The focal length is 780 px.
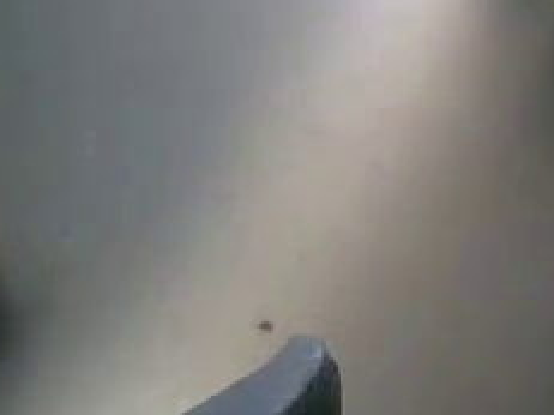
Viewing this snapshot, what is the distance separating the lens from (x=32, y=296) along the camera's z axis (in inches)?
11.07

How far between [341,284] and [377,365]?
0.116 ft

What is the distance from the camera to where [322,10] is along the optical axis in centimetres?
38.6

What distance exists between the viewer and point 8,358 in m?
0.268

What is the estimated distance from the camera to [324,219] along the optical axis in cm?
31.1

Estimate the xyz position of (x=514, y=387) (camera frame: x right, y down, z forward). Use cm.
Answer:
(8.7, 6.6, 27.4)

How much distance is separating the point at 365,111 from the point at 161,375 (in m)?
0.148

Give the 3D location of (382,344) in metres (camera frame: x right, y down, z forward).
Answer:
(0.038, 0.049, 0.280)

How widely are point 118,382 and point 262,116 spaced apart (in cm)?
12.9

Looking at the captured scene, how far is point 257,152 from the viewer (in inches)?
12.92

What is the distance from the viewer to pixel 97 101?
334 millimetres

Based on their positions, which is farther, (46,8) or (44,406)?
(46,8)

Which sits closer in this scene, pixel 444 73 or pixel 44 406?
pixel 44 406

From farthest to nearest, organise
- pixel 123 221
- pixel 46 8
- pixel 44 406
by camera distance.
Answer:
pixel 46 8 → pixel 123 221 → pixel 44 406

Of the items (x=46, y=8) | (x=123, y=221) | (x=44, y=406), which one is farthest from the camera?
(x=46, y=8)

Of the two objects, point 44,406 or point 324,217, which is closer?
point 44,406

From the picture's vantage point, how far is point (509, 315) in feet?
0.959

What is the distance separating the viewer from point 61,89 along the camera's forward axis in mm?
336

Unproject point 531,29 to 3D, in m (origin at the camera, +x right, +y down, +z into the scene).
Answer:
(0.134, -0.095, 0.400)

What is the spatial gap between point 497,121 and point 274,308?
146 millimetres

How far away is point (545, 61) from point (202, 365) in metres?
0.237

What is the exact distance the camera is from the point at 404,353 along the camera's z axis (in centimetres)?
27.9

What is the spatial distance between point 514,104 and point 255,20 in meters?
0.127
